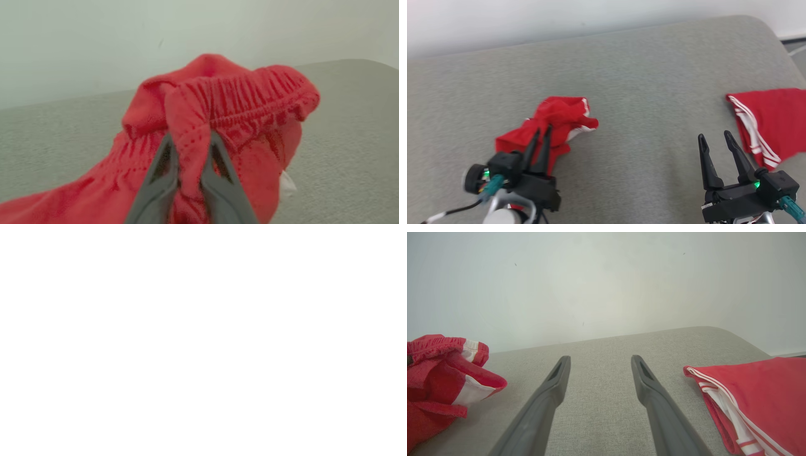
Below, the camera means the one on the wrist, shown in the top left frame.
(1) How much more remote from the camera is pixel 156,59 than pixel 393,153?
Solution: Looks like 19.6 centimeters.
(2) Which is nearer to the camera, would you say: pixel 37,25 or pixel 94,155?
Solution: Pixel 94,155 is closest.
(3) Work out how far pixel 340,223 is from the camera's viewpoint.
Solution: I'd estimate 24.9 centimeters.
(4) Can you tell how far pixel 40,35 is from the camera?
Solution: Close to 42.8 centimeters.
